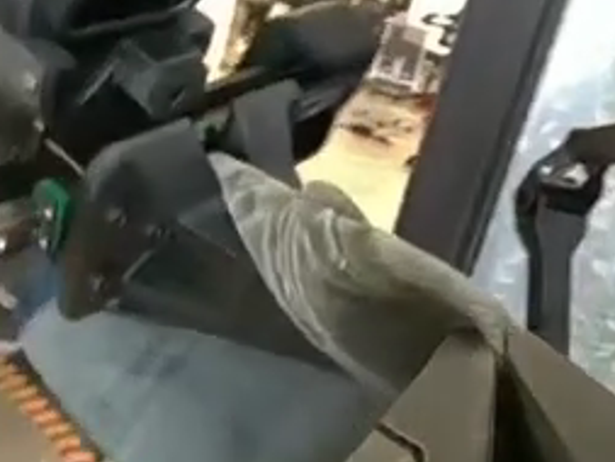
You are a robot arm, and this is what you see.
Operator: Of point <10, 215> and point <596, 324>, which lies nearer to the camera? Answer in JSON.
Robot: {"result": "point <10, 215>"}
Operator: Estimate depth: point <222, 363>. (in inches) Answer in JSON.
Robot: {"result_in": 8}
Operator: Give me the range from the camera to point <105, 239>. (in inches) Answer in JSON.
Robot: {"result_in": 8}
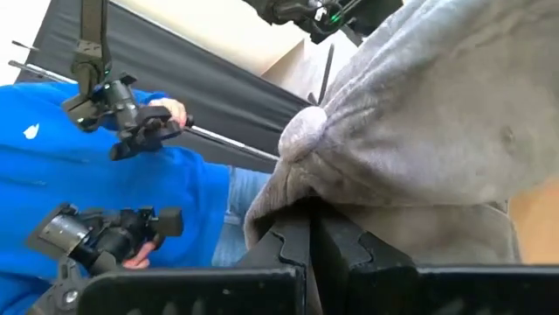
Operator: Of point <197, 173> and point <379, 160>, which lies nearer to the camera? Answer in JSON.
Robot: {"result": "point <379, 160>"}
Operator: Estimate depth: point <252, 96>. (in inches) Answer in JSON.
Robot: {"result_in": 88}
Operator: Give me the range from the camera to point <238, 94>. (in inches) Answer in JSON.
Robot: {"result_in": 86}
